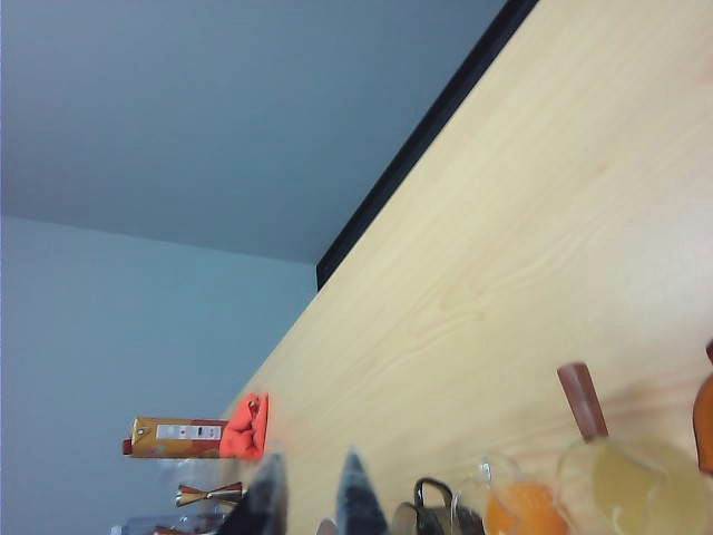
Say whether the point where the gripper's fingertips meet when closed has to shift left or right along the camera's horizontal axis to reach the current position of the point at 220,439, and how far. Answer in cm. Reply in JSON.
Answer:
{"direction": "left", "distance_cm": 29.8}

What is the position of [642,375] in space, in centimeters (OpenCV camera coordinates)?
(17.7, 6.9, 32.3)

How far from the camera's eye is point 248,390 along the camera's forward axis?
1172 mm

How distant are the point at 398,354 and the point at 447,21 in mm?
1368

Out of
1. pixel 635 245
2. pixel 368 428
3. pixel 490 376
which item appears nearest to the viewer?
pixel 635 245

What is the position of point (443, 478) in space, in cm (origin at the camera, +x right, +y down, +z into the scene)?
(7.7, 20.3, 48.6)

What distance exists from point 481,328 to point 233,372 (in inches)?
74.70

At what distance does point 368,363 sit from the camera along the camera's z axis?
0.660 m

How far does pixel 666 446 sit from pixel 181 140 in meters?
1.850

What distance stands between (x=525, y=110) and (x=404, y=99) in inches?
58.20

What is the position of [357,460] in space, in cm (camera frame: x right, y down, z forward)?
(-0.7, 24.8, 64.7)

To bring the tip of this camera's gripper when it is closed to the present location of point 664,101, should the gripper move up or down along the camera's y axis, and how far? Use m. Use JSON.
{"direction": "up", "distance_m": 0.145}

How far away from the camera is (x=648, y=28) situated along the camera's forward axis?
0.353m

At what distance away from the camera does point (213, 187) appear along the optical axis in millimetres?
2085

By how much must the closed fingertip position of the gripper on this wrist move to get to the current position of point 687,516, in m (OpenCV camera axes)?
(0.185, 0.098, 0.177)

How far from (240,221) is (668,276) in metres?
2.128

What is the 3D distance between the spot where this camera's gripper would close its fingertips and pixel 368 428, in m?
0.563

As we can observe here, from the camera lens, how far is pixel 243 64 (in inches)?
64.07

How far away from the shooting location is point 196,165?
6.447 feet

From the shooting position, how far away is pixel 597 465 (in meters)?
0.328

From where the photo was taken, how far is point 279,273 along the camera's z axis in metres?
2.605

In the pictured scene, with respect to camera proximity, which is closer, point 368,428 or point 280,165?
point 368,428

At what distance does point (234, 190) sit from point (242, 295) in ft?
1.812

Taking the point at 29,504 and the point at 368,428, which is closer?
the point at 368,428

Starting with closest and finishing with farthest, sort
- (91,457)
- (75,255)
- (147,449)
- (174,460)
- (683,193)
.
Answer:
(683,193)
(147,449)
(174,460)
(91,457)
(75,255)

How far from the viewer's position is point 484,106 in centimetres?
51.5

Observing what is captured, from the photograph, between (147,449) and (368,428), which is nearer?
(368,428)
